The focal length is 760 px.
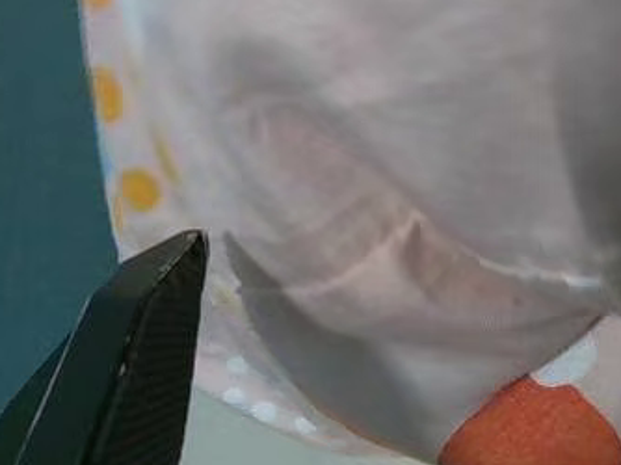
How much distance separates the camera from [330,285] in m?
0.110

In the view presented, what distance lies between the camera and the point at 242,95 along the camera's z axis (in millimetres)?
101

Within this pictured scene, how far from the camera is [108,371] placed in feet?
0.265

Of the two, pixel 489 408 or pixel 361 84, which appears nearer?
pixel 361 84

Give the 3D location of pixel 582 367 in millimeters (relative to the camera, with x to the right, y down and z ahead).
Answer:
(38, 18, 102)

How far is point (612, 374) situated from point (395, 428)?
0.040 metres

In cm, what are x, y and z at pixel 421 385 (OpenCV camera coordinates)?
(1.7, 2.4, 11.7)

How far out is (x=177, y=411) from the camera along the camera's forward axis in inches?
4.11

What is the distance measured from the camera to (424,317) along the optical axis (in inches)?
4.18

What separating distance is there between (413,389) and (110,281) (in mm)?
50

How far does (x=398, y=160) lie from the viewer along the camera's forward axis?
87mm

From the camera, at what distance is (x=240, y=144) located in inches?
4.17

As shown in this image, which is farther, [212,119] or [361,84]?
[212,119]

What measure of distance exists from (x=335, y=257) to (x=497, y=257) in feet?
0.083

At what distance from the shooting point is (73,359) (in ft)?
0.269

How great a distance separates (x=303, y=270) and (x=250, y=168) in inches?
0.67

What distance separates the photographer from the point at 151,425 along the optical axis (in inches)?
3.61

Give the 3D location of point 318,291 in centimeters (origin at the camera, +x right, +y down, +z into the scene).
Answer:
(0.1, 0.8, 11.1)

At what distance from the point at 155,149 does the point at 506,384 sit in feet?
0.226
